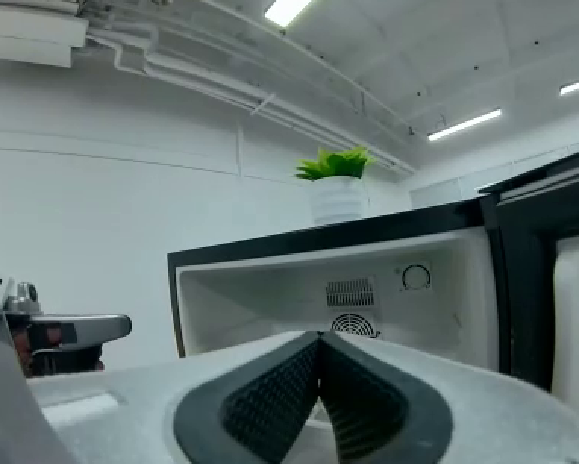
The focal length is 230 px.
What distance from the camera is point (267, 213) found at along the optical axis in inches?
101.34

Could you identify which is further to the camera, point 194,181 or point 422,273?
point 194,181

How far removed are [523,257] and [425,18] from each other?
3278mm

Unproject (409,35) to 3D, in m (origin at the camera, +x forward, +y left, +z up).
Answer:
(2.003, -1.390, 2.435)

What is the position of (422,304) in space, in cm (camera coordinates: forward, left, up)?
(32.2, -21.0, -12.0)

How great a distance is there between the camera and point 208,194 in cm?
222.2

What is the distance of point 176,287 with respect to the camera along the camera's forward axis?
330 millimetres

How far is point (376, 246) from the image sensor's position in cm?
17.7

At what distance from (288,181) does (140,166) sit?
164.2cm

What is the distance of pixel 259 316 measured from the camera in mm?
443

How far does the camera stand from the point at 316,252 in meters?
0.207

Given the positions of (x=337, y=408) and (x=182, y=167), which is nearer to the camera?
(x=337, y=408)

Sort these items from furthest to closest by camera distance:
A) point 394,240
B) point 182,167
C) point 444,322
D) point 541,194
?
point 182,167, point 444,322, point 394,240, point 541,194

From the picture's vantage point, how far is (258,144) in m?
2.642

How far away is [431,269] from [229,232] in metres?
2.135

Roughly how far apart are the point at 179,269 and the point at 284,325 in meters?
0.248

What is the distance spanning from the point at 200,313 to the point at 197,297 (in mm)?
24

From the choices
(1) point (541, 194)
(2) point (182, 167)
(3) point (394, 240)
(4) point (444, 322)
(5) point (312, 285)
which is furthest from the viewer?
(2) point (182, 167)

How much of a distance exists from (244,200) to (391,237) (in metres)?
2.360

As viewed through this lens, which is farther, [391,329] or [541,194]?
[391,329]

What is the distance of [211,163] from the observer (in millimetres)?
2280

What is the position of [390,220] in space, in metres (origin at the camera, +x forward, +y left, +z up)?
(0.170, -0.080, 0.009)

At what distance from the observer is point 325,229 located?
0.202m
